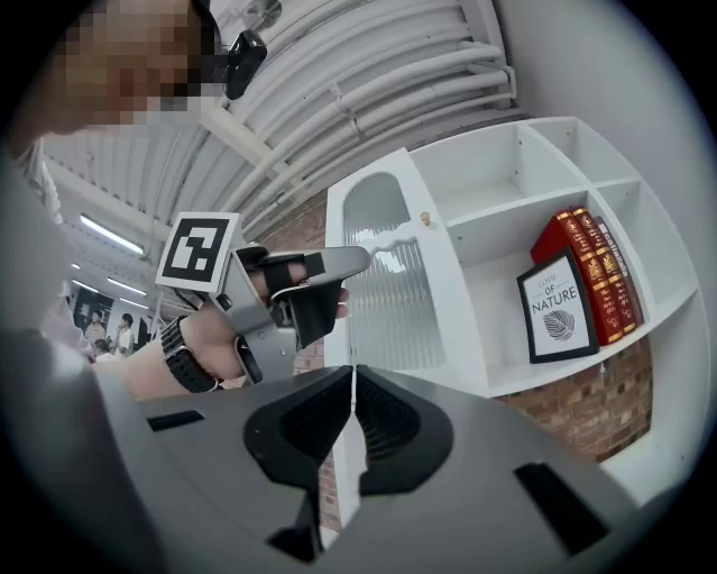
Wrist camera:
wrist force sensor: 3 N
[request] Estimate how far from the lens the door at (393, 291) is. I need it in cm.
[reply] 32.9
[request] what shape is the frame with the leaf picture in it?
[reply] it's a rectangle, taller than it is wide.
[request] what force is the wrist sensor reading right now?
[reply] 3 N
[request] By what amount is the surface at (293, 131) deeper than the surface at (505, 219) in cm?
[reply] 49.1
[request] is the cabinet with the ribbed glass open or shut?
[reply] it's open
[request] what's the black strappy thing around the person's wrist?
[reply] a watch or wristband
